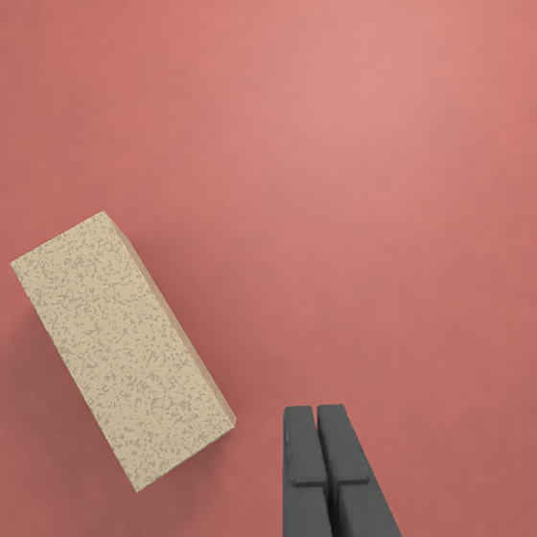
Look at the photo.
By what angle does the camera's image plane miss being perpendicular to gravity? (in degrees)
13
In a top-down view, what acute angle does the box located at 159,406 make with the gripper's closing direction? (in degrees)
60
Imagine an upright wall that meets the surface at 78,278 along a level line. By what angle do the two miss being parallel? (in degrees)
90
